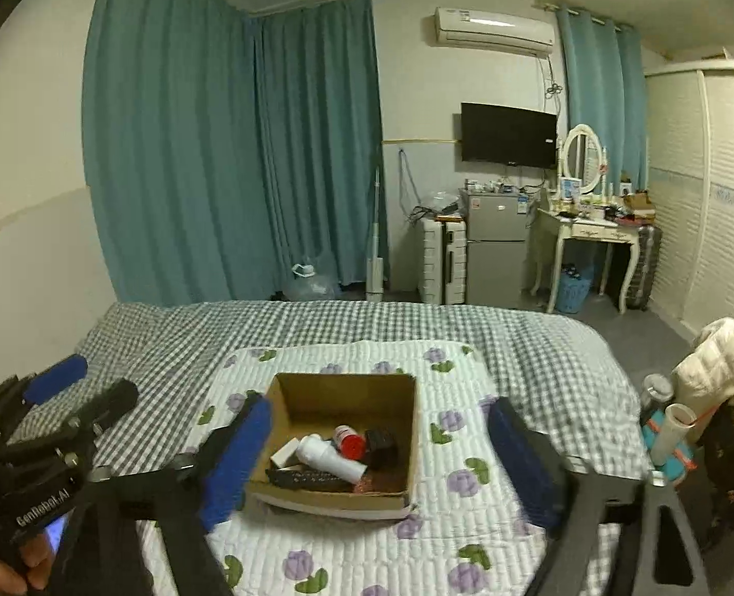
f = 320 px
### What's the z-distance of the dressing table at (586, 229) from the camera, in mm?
About 1691 mm from the camera.

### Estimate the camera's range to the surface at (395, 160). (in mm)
That's 2142 mm.

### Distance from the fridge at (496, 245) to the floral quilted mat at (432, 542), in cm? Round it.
My estimate is 190 cm.

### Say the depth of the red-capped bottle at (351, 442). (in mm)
Roughly 410 mm.

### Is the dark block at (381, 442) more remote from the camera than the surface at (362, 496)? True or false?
true

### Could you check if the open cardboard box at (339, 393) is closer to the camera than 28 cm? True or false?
false

